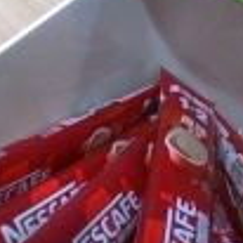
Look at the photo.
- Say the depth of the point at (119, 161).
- 17.4 centimetres
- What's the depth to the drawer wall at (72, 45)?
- 17.1 centimetres
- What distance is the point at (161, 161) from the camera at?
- 16.5 centimetres
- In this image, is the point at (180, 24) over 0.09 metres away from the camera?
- Yes
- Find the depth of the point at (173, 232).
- 14.2 centimetres
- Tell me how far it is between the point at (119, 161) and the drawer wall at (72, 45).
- 4.2 centimetres
